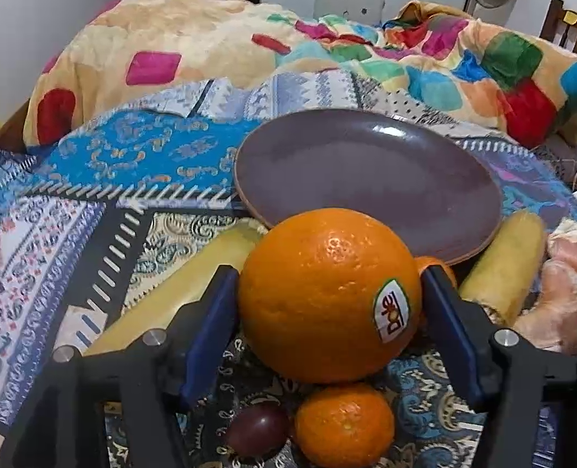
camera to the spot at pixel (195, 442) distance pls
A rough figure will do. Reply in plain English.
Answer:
The spot at pixel (195, 442) sits 5 in from the camera.
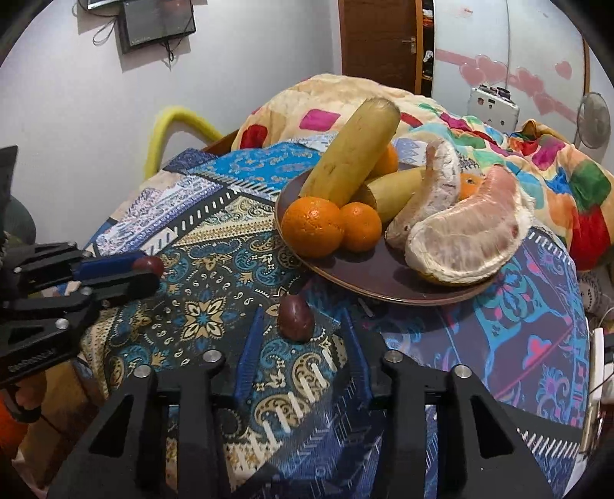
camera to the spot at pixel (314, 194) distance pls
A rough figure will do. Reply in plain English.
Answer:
The spot at pixel (314, 194) sits 6 in from the camera.
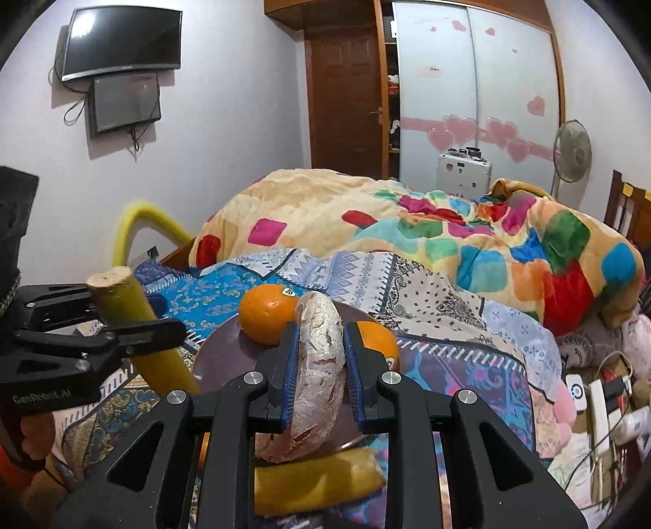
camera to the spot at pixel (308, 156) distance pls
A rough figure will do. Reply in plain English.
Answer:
The spot at pixel (308, 156) sits 104 in from the camera.
